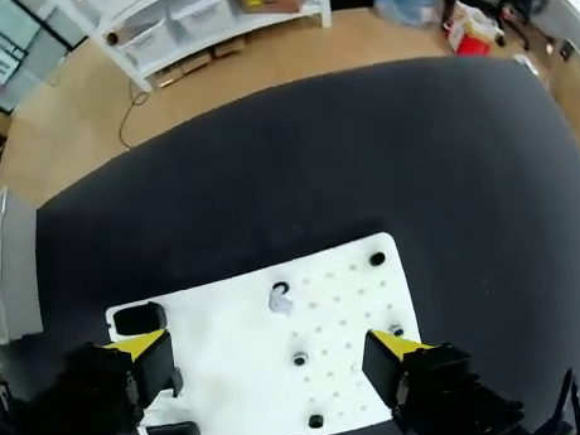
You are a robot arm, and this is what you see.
The small pale earbud located at 281,300 appears at a camera distance of seven inches.
The distance from the camera to the surface at 111,61 is sixty-three inches.
Measured from the camera, the surface at 140,183 is eleven inches away.
Judging by eye, the surface at 358,98 is ten inches from the camera.
The range from the camera to the surface at 330,92 is ten inches.
